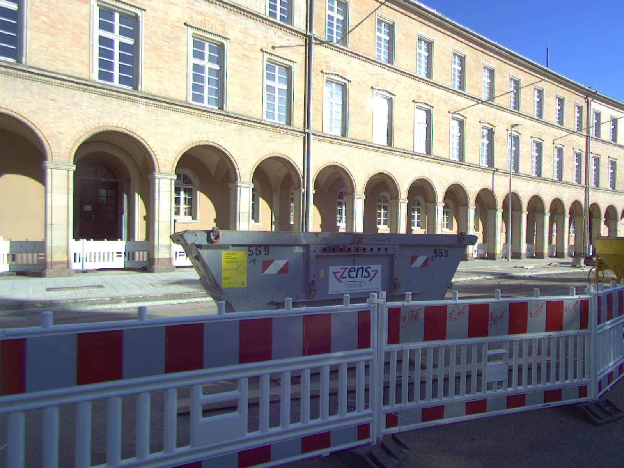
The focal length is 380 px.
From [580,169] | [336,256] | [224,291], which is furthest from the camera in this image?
[580,169]

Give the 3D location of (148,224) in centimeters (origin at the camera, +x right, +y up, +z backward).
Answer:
(-587, 34, -1420)

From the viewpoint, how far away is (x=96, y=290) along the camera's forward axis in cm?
982

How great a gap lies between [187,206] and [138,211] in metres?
2.18

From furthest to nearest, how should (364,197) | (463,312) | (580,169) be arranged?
(580,169) → (364,197) → (463,312)

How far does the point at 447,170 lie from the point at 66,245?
765 inches

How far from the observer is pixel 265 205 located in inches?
782

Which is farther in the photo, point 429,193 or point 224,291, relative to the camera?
point 429,193

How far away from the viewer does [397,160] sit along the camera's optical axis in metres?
20.6

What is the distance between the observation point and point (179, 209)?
698 inches

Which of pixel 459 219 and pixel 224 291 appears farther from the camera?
pixel 459 219

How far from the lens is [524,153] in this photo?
2735 cm

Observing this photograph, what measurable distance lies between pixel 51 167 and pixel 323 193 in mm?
12988

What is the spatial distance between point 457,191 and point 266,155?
44.6 feet

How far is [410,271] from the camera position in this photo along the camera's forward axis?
4.71 meters

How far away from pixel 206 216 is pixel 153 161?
467 cm

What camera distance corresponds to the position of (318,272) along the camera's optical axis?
4.24 metres

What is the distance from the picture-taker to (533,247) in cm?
2914

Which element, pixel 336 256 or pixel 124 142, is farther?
pixel 124 142

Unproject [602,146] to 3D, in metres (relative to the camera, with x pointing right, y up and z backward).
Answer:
(26.10, 7.55, -33.20)

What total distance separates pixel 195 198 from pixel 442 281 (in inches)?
587

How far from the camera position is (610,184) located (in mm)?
34407

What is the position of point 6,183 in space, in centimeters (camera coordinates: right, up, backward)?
(-1070, 169, -1411)
